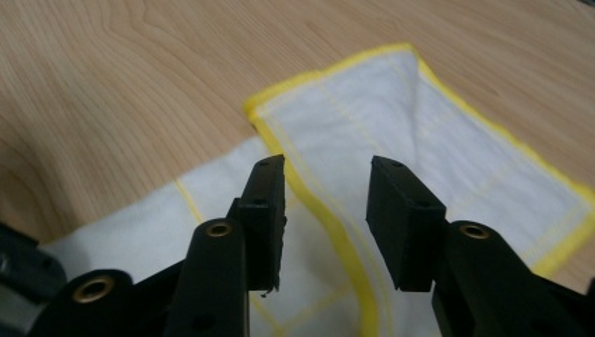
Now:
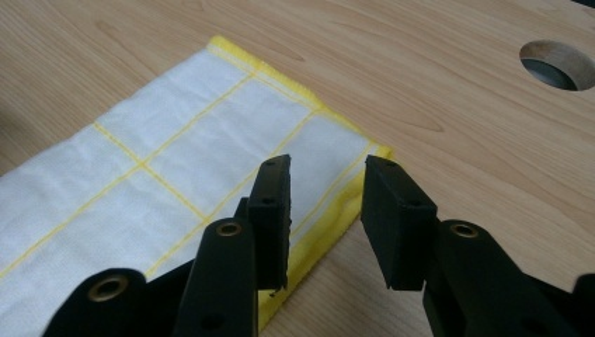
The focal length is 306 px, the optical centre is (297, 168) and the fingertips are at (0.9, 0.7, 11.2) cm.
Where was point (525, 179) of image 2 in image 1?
out of view
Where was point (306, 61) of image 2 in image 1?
[501, 96]
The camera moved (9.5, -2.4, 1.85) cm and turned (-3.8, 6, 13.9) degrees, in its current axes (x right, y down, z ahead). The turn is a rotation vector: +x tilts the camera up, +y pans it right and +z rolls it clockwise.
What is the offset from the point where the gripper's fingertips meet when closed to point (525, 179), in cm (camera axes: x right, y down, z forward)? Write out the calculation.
In image 1: out of view, so can't triangulate
Depth by eye ≈ 16.1 cm
Right of the camera ≈ 12.2 cm
Down from the camera ≈ 0.6 cm
Offset = (right, down, depth) - fingertips = (12.2, 0.6, 16.1) - (0.9, 0.7, 11.2) = (11.3, -0.1, 4.9) cm
Would closing now pinch that exact spot? no
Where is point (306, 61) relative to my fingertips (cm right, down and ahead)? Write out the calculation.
In image 1: (501, 96)
Lens distortion: small
Without the rotation = (501, 96) rotated by (3.8, -6, -13.9) degrees = (438, 37)
Parallax in x = 438 - 306 = 132 px
Pixels from centre = 438 - 297 = 141 px
Depth = (focal length · move right - pixels from centre · move ahead) / parallax = (306 · 9.5 - 141 · 1.85) / 132 = (2907 - 260.85) / 132 = 2646.15 / 132 = 20.0 cm
Right of the camera = (x - centre x) · depth / focal length = (306 - 297) · 20.0 / 306 = 0.6 cm
Down from the camera = (y - centre y) · depth / focal length = (61 - 168) · 20.0 / 306 = -7.0 cm
Offset = (right, down, depth) - fingertips = (0.6, -7.0, 20.0) - (0.9, 0.7, 11.2) = (-0.3, -7.7, 8.8) cm
Would closing now pinch that exact spot? no
